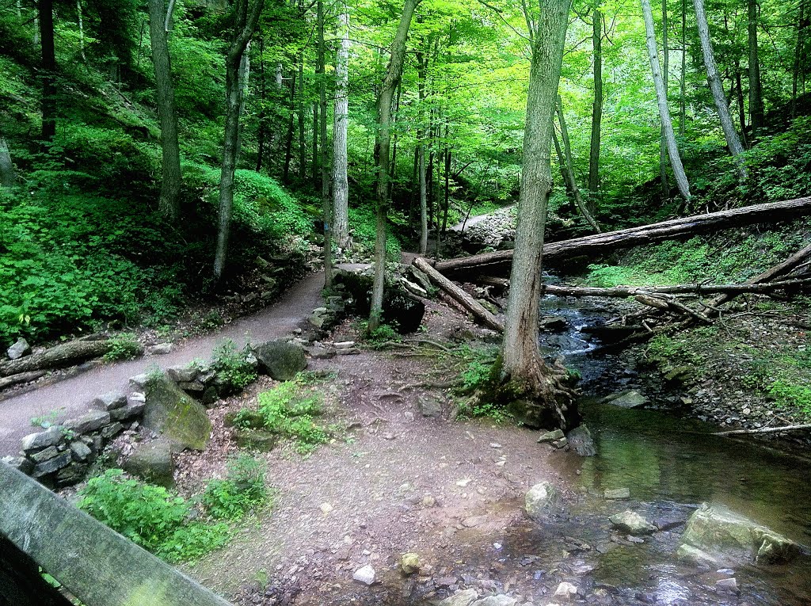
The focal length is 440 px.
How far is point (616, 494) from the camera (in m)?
5.078
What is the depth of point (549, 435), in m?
6.422
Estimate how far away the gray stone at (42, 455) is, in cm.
464.5
